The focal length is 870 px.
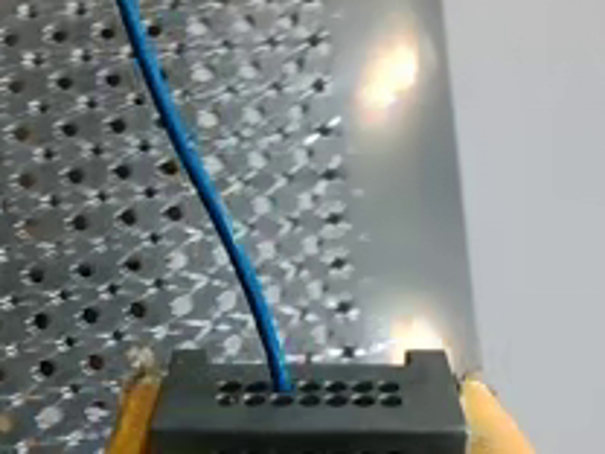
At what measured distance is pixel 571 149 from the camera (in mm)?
432

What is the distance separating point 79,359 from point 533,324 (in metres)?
0.21

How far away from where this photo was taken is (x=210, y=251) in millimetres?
377

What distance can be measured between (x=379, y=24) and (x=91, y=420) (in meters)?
0.21

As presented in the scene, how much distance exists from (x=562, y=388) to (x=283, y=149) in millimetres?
180

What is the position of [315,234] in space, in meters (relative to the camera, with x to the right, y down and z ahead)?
(0.006, 0.003, 0.386)

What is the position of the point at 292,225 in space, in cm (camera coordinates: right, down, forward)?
(-0.4, -0.1, 38.6)

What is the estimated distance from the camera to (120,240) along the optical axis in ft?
1.22

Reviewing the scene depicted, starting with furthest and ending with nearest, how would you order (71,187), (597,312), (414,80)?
(597,312)
(414,80)
(71,187)

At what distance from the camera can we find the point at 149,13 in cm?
38.3

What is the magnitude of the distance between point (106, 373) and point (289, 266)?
0.298 feet

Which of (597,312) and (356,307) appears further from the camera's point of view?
(597,312)

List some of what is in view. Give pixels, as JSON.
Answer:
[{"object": "dark grey connector block", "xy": [309, 403]}, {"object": "blue cable", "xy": [184, 155]}]

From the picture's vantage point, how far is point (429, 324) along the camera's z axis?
0.39m

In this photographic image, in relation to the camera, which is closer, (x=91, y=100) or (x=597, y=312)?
(x=91, y=100)

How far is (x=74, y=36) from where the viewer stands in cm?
37.7

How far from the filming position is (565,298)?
427mm

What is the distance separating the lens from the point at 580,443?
425 mm
